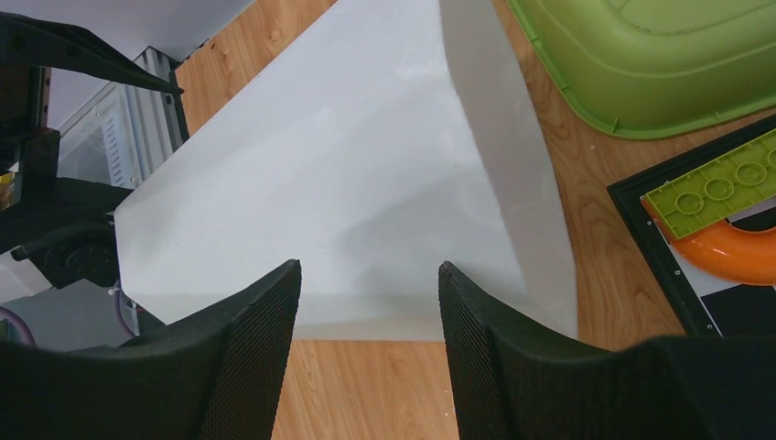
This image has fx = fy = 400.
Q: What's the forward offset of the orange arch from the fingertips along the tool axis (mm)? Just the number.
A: 52
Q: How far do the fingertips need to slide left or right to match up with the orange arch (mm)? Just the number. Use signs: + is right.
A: 212
